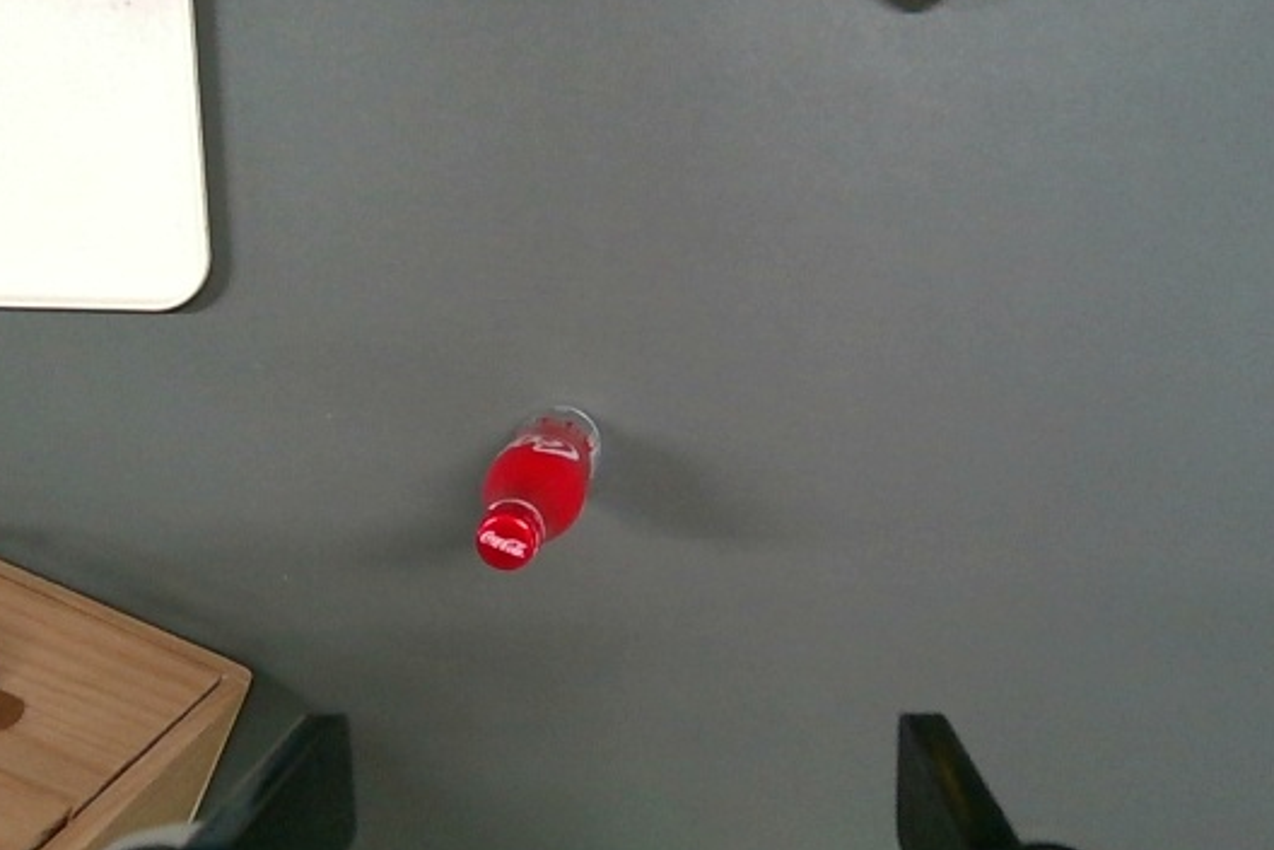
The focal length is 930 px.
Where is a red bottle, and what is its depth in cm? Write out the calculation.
Location: (541, 474)
Endpoints: (490, 473), (582, 504)
Apparent size = √((582 − 490)² + (504 − 473)²) = 97 px
Physical size ≈ 5.1 cm
Distance = focal length × physical size ÷ apparent size = 930 × 5.1 ÷ 97 = 48.9 cm
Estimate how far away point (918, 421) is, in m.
0.60
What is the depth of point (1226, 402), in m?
0.61
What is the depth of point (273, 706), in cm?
62.9
